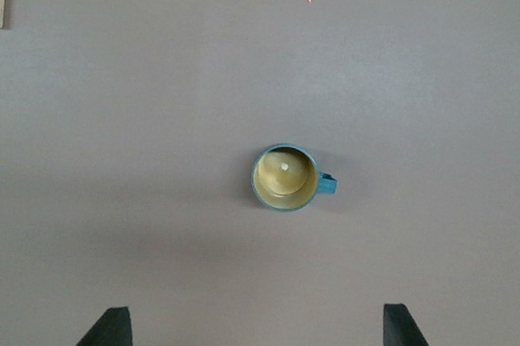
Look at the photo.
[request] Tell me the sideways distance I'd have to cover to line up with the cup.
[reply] 0.7 inches right
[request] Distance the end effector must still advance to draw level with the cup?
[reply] 17.5 inches
